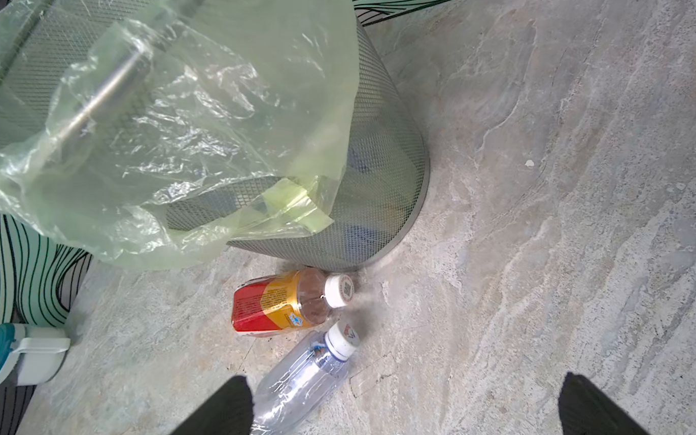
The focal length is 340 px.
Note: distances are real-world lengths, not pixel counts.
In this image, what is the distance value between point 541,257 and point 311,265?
233mm

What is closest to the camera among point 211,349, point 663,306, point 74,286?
point 663,306

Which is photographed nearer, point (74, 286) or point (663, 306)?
point (663, 306)

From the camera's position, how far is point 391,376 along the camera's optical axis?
335 millimetres

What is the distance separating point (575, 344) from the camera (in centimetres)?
25.8

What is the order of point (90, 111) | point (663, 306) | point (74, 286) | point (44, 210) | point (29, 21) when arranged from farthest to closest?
point (74, 286) > point (29, 21) > point (663, 306) > point (44, 210) > point (90, 111)

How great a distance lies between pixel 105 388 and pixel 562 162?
2.230ft

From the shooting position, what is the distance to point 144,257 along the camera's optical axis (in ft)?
0.663

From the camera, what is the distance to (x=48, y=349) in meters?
0.650

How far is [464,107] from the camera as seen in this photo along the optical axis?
1.279ft

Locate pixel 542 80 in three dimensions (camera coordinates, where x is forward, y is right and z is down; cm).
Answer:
(34.6, 21.6, -14.2)

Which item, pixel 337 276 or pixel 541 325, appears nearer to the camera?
pixel 541 325

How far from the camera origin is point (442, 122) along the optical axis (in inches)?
15.82

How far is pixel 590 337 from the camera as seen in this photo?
0.833 feet

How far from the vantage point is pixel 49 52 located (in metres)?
0.313

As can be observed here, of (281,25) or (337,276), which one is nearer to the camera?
(281,25)

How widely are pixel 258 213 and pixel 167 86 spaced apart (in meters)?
0.091

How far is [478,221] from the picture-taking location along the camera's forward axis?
336 millimetres

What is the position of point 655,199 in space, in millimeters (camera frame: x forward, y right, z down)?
(255, 261, -14)

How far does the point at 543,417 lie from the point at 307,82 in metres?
0.285

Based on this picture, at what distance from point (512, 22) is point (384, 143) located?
10.05 inches

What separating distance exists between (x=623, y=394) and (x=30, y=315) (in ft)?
3.072

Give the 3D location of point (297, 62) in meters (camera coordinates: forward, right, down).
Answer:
(0.161, -0.022, -0.067)
